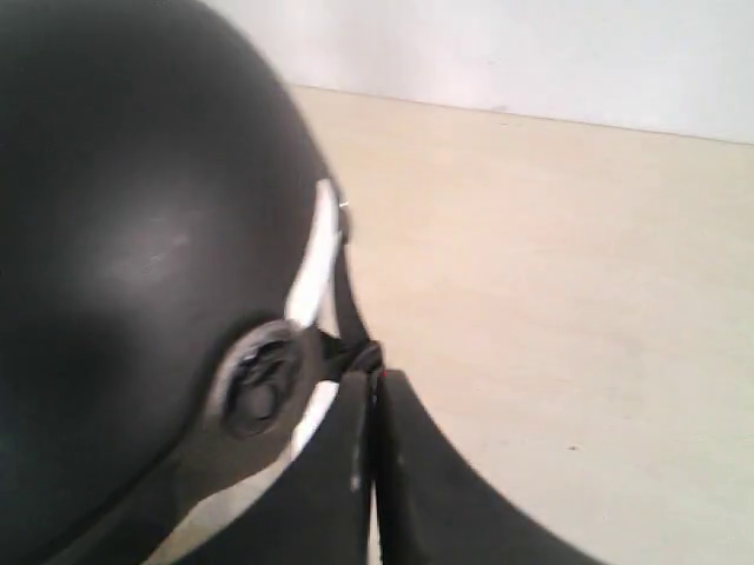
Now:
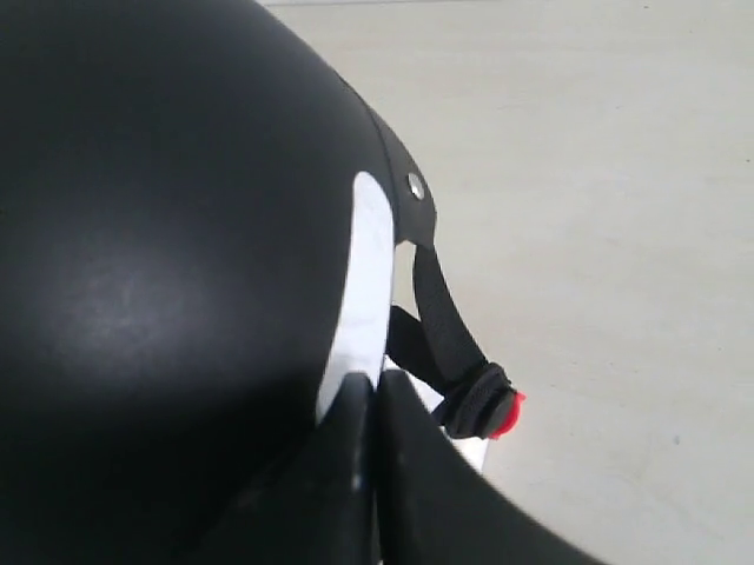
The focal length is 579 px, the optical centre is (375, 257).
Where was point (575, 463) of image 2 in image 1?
hidden
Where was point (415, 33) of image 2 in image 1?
[325, 121]
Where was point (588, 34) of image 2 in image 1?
[459, 142]
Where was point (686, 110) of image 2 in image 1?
[525, 204]
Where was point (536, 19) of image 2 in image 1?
[422, 125]
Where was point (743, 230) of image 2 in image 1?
[560, 292]
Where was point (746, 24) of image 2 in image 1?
[568, 150]
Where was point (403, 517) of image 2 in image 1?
on the gripper
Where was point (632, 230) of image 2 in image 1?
[484, 286]
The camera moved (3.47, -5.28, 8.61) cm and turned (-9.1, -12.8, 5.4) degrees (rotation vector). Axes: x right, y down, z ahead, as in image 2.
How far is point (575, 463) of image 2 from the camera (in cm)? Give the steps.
Same point in image 1: hidden, so can't triangulate
Depth ≈ 38.4 cm
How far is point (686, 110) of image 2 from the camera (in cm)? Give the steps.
Same point in image 1: (525, 204)
Lens distortion: small
Corrected for the turn = (525, 204) rotated by (9.1, 12.8, -5.4) degrees = (670, 77)
Shift in y = 77 - 110 = -33 px
Pixels from centre = 77 - 257 = -180 px
Depth = (focal length * move down - pixels from centre * move ahead) / shift = (579 * (-5.28) - (-180) * 8.61) / (-33) = (-3057.12 - (-1549.8)) / (-33) = -1507.32 / (-33) = 45.7 cm
